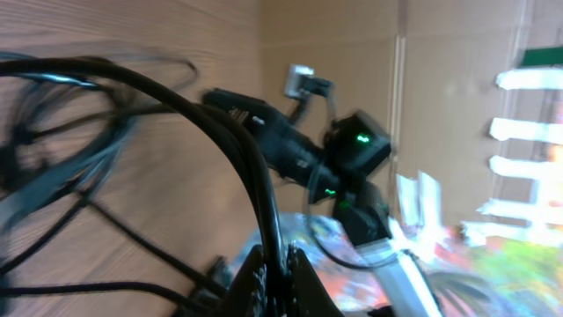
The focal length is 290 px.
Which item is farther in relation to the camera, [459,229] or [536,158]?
[459,229]

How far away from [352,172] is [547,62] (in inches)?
30.85

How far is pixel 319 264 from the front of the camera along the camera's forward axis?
1.130 m

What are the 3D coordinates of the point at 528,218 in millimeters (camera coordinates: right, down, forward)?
(770, 188, 886)

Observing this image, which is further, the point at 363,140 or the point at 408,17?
the point at 408,17

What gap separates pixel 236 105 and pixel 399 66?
720mm

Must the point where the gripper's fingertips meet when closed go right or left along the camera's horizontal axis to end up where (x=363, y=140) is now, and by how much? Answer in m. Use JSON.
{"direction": "right", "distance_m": 0.097}

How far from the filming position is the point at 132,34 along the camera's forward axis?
431 mm

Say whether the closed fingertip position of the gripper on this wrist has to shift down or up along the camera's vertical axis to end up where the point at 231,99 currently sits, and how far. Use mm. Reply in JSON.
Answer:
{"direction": "up", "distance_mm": 96}

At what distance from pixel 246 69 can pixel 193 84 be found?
0.980 ft

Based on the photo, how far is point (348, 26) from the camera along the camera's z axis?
865 millimetres

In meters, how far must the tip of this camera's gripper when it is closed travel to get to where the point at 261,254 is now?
0.013

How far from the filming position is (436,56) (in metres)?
0.823

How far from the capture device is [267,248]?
8.6 centimetres

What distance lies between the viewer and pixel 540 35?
0.743m

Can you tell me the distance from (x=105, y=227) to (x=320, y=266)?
2.951ft

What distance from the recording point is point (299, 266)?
7.6 cm

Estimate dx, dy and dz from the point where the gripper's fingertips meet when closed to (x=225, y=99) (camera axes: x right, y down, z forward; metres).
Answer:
(-0.059, -0.096, 0.206)

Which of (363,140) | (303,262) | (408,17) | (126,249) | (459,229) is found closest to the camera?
(303,262)

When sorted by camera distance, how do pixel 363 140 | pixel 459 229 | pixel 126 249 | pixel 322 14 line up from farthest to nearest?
pixel 459 229, pixel 322 14, pixel 126 249, pixel 363 140

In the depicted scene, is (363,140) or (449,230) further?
(449,230)

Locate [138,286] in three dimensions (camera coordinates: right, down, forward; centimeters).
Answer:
(-23.2, 20.6, 45.7)

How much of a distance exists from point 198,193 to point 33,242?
0.323 metres

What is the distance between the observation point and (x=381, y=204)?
389mm

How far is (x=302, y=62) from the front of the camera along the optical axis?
93.2 centimetres

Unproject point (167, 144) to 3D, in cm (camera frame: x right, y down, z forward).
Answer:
(-20.9, -2.5, 51.9)

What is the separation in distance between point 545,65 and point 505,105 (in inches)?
5.01
